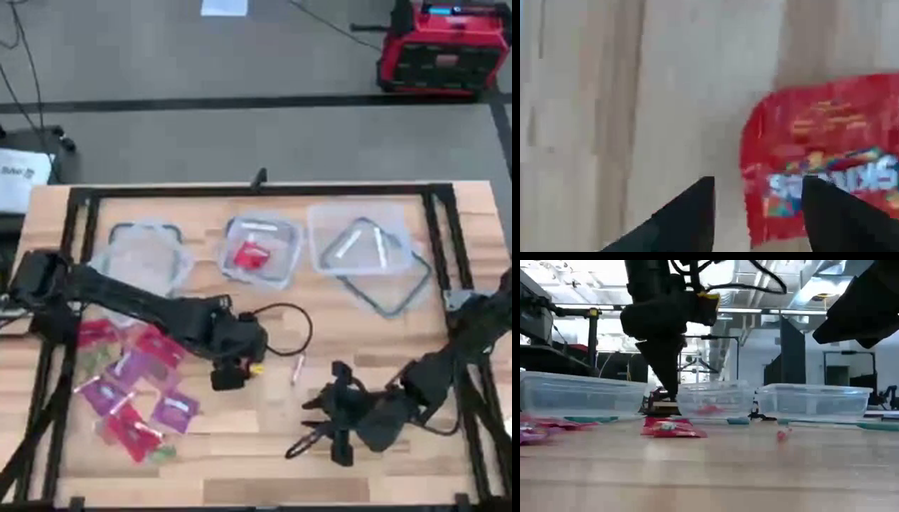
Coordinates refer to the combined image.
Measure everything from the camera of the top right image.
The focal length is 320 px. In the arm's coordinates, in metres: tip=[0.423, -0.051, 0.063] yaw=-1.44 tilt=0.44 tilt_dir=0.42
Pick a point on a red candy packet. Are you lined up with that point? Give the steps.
Red candy packet: pixel (835, 159)
Going straight down, the gripper lands at: (767, 184)
Gap right in the picture ≈ 0.031 m
Gap up in the picture ≈ 0.012 m
Picture right, in the arm's axes = (cos(yaw), sin(yaw)) = (cos(-1.44), sin(-1.44)) = (0.130, -0.991)
Picture up, in the arm's axes = (-sin(yaw), cos(yaw)) = (0.991, 0.130)
Move = gap right · picture right + gap up · picture up = 0.031 · (0.130, -0.991) + 0.012 · (0.991, 0.130) = (0.016, -0.029) m
New position = tip + move = (0.423, -0.051) + (0.016, -0.029) = (0.439, -0.080) m
Length of the move = √(0.016² + (-0.029)²) = 0.033 m
Lined up (within 0.02 m)? 0.033 ≥ 0.02, so no
